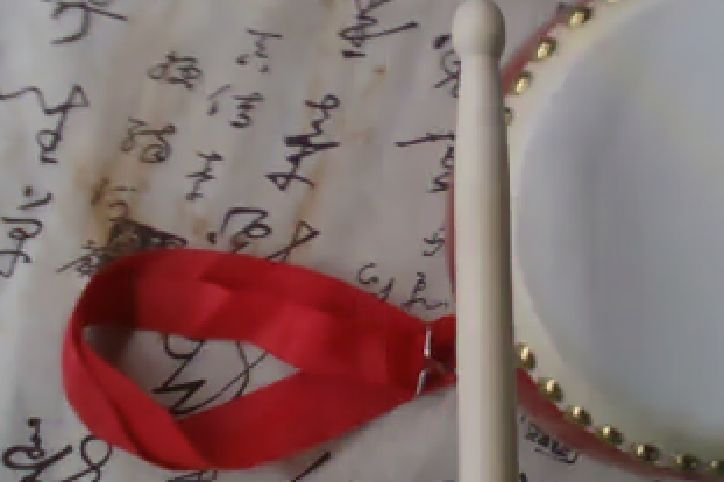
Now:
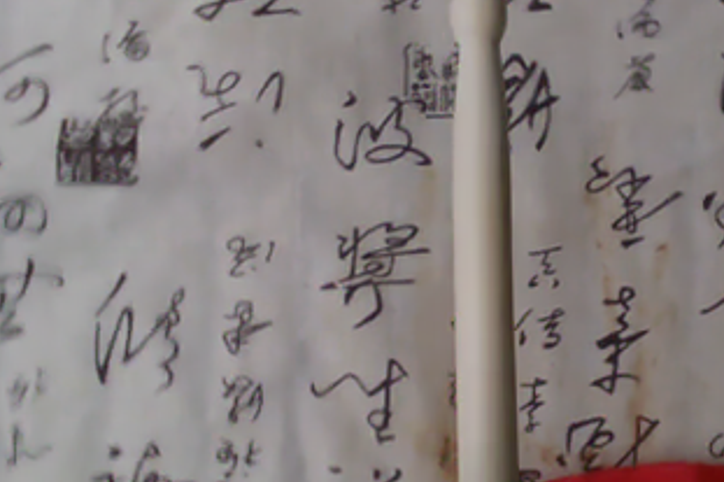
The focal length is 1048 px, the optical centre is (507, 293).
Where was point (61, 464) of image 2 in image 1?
out of view
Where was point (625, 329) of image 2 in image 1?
[317, 135]
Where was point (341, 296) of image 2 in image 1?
[50, 10]
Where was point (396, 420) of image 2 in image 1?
[64, 146]
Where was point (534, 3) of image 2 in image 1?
out of view
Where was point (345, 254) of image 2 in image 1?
out of view
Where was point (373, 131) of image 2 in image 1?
out of view
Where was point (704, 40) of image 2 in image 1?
out of view
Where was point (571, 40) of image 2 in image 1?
out of view
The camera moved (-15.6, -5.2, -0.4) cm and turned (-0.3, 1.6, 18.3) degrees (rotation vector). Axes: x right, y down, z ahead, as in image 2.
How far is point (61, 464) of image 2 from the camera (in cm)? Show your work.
Same point in image 1: out of view, so can't triangulate
Depth ≈ 42.0 cm
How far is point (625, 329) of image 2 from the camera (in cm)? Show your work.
Same point in image 1: (317, 135)
Lens distortion: small
Without the rotation = (317, 135) rotated by (0.3, -1.6, -18.3) degrees = (246, 201)
Disparity in x = 246 − 625 = -379 px
Pixels from centre = 246 − 507 = -261 px
Depth = (focal length × move right − pixels from centre × move ahead) ÷ disparity = (1048 × (-15.6) − (-261) × (-0.4)) ÷ (-379) = (-16348.8 − 104.4) ÷ (-379) = -16453.2 ÷ (-379) = 43.4 cm
